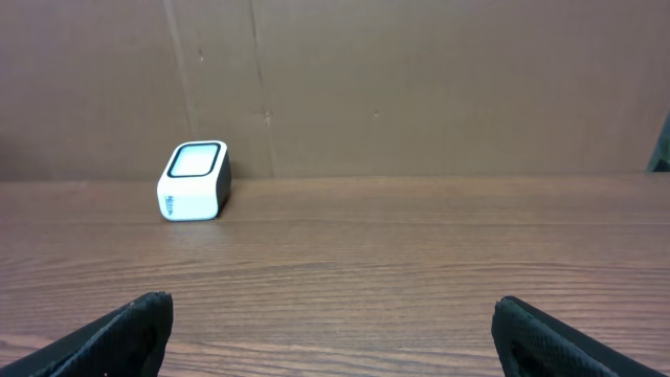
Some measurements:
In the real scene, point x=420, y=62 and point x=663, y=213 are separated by 16.0 inches, point to point.
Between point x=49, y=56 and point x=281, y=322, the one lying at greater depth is point x=49, y=56.
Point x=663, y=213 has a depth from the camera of 18.5 inches.
